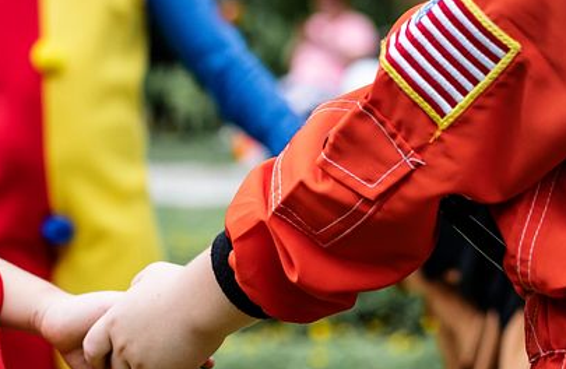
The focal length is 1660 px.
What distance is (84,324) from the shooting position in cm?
224

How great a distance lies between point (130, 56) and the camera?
3658 mm

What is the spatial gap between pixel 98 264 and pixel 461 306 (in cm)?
86

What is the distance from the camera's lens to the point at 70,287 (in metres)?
3.51

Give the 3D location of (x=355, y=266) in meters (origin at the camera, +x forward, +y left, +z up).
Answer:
(1.87, -0.08, -0.09)

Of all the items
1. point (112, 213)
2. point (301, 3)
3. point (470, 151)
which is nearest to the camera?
point (470, 151)

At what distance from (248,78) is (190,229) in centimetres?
699

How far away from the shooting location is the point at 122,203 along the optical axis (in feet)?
11.7

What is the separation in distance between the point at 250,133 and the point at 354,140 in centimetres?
164

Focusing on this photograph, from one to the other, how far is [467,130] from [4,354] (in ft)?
6.20

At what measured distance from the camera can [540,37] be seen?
5.77ft

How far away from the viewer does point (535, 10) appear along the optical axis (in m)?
1.76

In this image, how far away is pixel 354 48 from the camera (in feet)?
55.0

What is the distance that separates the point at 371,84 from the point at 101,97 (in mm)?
1741

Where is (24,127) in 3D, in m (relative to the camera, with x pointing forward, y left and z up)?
(3.49, 0.55, 0.12)

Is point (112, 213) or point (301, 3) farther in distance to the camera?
point (301, 3)

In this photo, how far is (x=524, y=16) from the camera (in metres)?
1.76

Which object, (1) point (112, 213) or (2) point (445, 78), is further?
(1) point (112, 213)

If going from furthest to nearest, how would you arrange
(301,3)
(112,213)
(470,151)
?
(301,3)
(112,213)
(470,151)

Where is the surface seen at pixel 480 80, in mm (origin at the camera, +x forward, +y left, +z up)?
(1772, -206, 109)

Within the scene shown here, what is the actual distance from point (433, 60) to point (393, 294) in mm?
6523

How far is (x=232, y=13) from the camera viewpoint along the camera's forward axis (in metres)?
19.6
